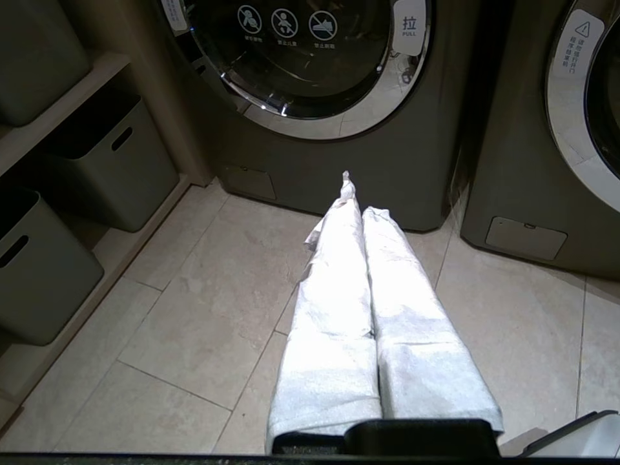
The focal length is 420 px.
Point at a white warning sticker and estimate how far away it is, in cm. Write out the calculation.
Location: (584, 28)
Edges: (559, 39), (593, 52)
Size in pixels = sqrt((593 - 559)^2 + (52 - 39)^2) = 36 px
Actual size: about 5.6 cm
Distance from the camera = focal length * actual size / size in pixels = 420 * 5.6 / 36 = 65.3 cm
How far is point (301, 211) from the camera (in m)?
1.276
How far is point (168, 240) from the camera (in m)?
1.293
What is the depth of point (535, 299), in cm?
101.1
